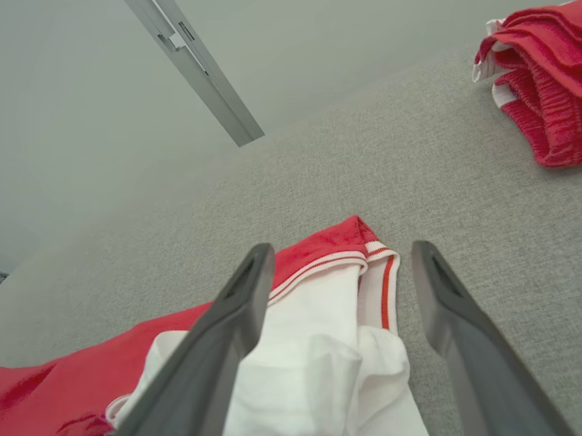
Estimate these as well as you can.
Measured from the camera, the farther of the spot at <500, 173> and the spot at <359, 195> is the spot at <359, 195>.
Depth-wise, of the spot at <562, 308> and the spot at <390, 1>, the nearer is the spot at <562, 308>.
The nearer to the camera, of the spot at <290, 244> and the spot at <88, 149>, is the spot at <290, 244>.
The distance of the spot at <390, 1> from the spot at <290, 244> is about 54.5 cm.
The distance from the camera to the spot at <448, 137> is 24.8 cm.
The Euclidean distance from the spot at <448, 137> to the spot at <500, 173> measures 5.9 cm.
